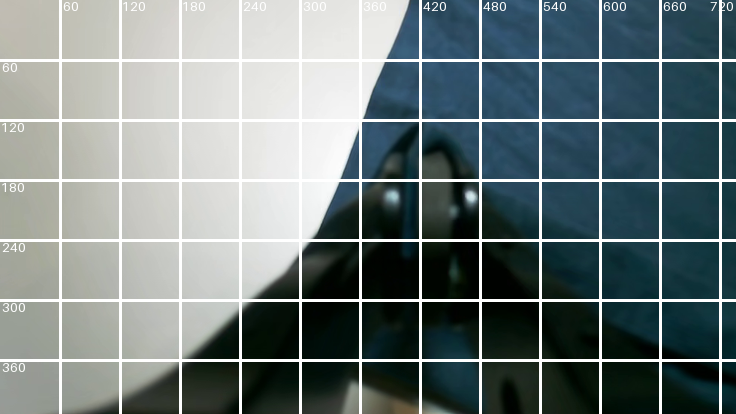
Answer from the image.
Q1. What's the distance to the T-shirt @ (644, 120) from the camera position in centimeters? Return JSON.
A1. {"value_cm": 19.6}

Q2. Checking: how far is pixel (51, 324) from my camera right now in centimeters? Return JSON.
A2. {"value_cm": 17.7}

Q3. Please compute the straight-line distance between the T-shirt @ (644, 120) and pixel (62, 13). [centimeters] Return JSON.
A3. {"value_cm": 31.8}

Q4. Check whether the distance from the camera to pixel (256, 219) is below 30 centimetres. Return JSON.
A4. {"value": true}

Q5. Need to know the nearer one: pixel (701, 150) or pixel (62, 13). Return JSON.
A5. {"value": "pixel (701, 150)"}

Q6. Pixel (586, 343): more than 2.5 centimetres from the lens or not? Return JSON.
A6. {"value": true}

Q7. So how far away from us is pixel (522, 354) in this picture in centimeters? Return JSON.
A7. {"value_cm": 6.9}

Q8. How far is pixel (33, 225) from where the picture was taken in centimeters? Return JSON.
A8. {"value_cm": 19.4}

